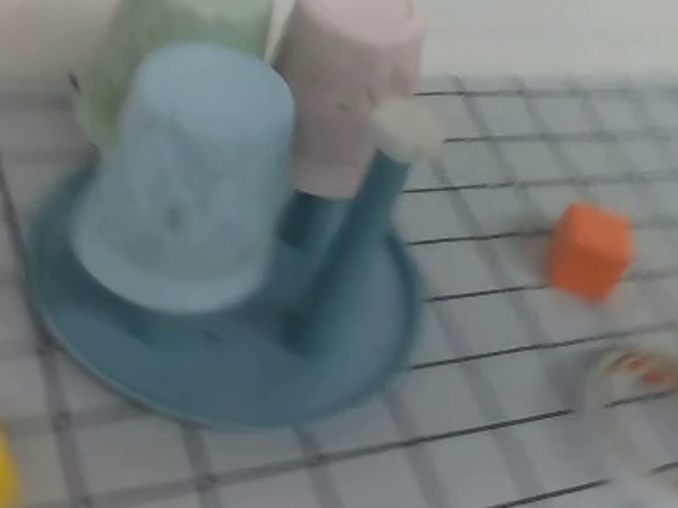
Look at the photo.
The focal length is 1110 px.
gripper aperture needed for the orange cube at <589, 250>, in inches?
I'd say 1.8in.
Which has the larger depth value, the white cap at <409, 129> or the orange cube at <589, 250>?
The orange cube is deeper.
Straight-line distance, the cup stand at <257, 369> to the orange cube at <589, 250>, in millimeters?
189mm or so.
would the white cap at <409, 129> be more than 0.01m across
yep
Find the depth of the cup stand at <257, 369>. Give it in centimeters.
About 52.2cm from the camera.
